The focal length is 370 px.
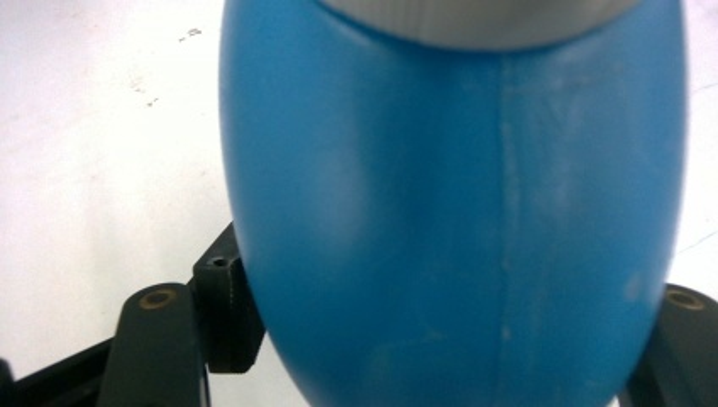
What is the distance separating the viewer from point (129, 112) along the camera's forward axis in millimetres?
230

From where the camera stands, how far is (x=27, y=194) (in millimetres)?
214

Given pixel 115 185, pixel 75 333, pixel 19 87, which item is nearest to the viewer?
pixel 75 333

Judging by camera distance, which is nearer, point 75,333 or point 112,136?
point 75,333

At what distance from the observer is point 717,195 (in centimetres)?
19.8

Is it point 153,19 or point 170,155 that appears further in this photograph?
point 153,19

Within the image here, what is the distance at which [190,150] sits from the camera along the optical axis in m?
0.220

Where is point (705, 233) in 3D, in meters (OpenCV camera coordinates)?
(0.182, 0.016, 0.192)

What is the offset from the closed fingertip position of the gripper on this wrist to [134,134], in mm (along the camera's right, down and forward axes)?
(-146, -48, 112)

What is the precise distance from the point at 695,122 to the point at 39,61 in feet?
1.358

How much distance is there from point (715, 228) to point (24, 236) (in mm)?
375

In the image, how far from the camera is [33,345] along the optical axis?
0.186 meters

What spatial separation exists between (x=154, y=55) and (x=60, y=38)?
2.81 inches

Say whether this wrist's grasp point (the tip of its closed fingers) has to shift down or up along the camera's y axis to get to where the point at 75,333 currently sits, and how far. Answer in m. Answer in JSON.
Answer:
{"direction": "down", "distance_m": 0.060}

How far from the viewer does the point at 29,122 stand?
0.754ft

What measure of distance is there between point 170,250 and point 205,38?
14.5cm

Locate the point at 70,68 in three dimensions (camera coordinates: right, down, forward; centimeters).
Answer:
(-19.2, -8.9, 24.3)

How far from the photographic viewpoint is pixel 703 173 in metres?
0.202

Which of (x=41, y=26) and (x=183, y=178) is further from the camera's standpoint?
(x=41, y=26)

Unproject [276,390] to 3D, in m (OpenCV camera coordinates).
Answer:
(-0.039, 0.090, 0.176)

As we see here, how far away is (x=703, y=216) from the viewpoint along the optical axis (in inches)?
7.66

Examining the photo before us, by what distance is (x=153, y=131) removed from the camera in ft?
0.738

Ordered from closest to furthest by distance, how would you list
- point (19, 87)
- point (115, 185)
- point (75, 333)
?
1. point (75, 333)
2. point (115, 185)
3. point (19, 87)

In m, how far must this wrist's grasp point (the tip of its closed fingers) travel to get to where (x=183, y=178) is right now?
0.152

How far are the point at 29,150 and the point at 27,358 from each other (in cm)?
12.3

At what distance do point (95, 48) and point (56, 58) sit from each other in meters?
0.026
